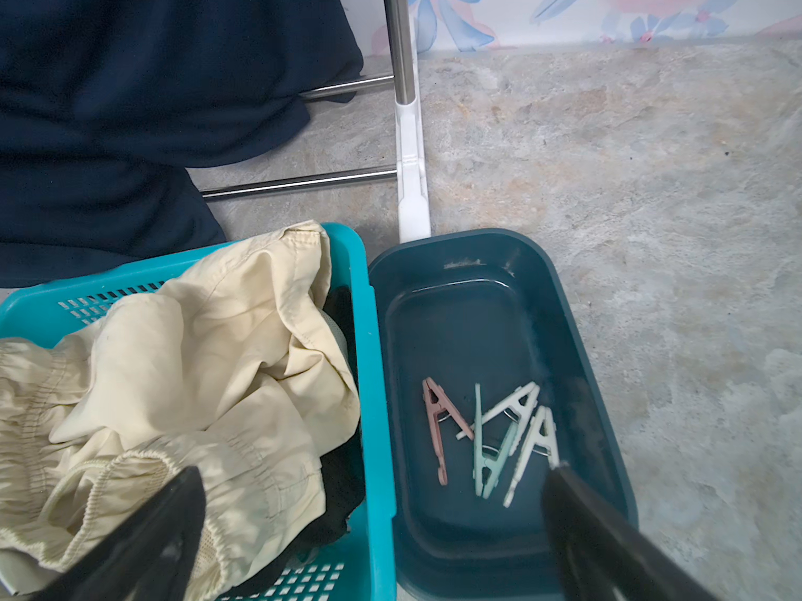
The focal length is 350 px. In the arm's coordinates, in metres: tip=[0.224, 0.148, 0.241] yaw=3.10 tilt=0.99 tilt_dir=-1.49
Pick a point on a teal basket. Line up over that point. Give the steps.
Teal basket: pixel (352, 573)
Going straight down, the gripper lands at: (435, 496)
Gap right in the image ≈ -0.060 m
Gap up in the image ≈ -0.045 m
Image right, in the arm's axes = (cos(yaw), sin(yaw)) = (cos(3.10), sin(3.10)) = (-0.999, 0.042)
Image up, in the arm's axes = (-sin(yaw), cos(yaw)) = (-0.042, -0.999)
Move = gap right × image right + gap up × image up = -0.060 × (-0.999, 0.042) + (-0.045) × (-0.042, -0.999) = (0.062, 0.042) m
Target = tip + move = (0.224, 0.148) + (0.062, 0.042) = (0.286, 0.190) m
Distance to move = √(0.062² + 0.042²) = 0.075 m
Lined up before the move (within 0.02 m)? 0.075 ≥ 0.02, so no
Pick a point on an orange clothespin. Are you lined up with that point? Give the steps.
Orange clothespin: pixel (437, 404)
Going straight down, the gripper lands at: (435, 496)
Gap right in the image ≈ 0.006 m
Gap up in the image ≈ 0.067 m
Image right, in the arm's axes = (cos(yaw), sin(yaw)) = (cos(3.10), sin(3.10)) = (-0.999, 0.042)
Image up, in the arm's axes = (-sin(yaw), cos(yaw)) = (-0.042, -0.999)
Move = gap right × image right + gap up × image up = 0.006 × (-0.999, 0.042) + 0.067 × (-0.042, -0.999) = (-0.009, -0.067) m
Target = tip + move = (0.224, 0.148) + (-0.009, -0.067) = (0.215, 0.081) m
Distance to move = √((-0.009)² + (-0.067)²) = 0.068 m
Lined up (within 0.02 m)? 0.068 ≥ 0.02, so no
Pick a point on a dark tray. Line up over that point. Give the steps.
Dark tray: pixel (475, 316)
Going straight down, the gripper lands at: (435, 496)
Gap right in the image ≈ 0.049 m
Gap up in the image ≈ 0.145 m
Image right, in the arm's axes = (cos(yaw), sin(yaw)) = (cos(3.10), sin(3.10)) = (-0.999, 0.042)
Image up, in the arm's axes = (-sin(yaw), cos(yaw)) = (-0.042, -0.999)
Move = gap right × image right + gap up × image up = 0.049 × (-0.999, 0.042) + 0.145 × (-0.042, -0.999) = (-0.055, -0.143) m
Target = tip + move = (0.224, 0.148) + (-0.055, -0.143) = (0.169, 0.005) m
Distance to move = √((-0.055)² + (-0.143)²) = 0.153 m
Lined up before the move (within 0.02 m)? 0.153 ≥ 0.02, so no
